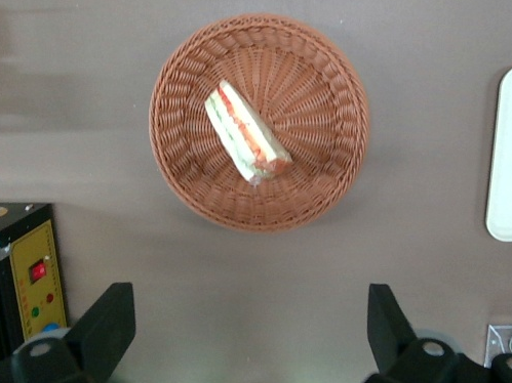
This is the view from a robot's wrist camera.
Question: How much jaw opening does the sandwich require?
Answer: 0.057 metres

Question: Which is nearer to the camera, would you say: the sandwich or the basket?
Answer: the sandwich

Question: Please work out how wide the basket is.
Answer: 0.291 metres

